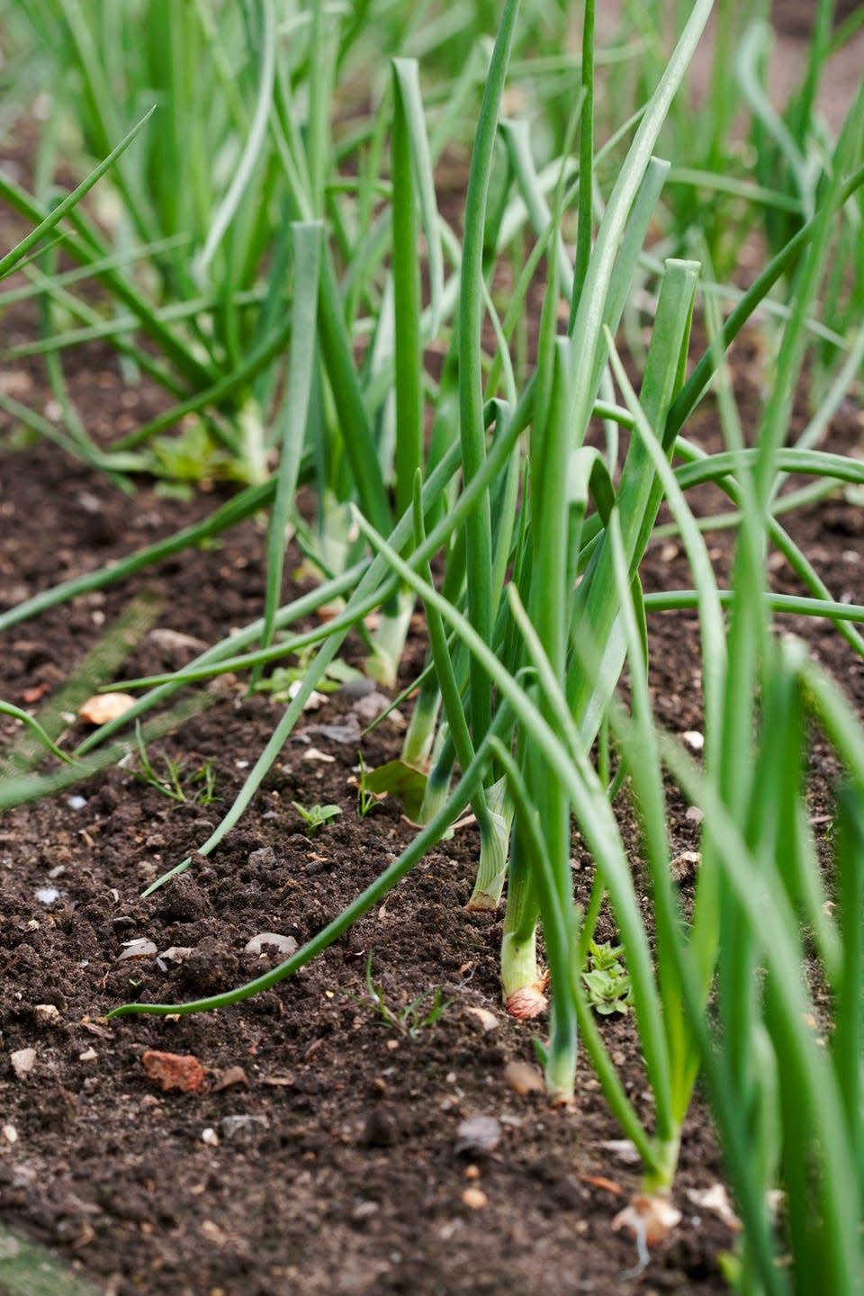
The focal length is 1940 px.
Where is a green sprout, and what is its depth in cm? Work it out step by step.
Pixel: (409, 1011)
Endpoints: (348, 995), (439, 1018)
Size in the image = √((439 − 348)² + (1018 − 995)²) = 94 px
Actual size ≈ 4.0 cm
Depth = focal length × actual size / size in the image = 1940 × 4.0 / 94 = 82.6 cm
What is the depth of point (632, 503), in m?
0.793
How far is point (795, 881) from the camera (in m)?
0.667
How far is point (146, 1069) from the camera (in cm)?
83.6
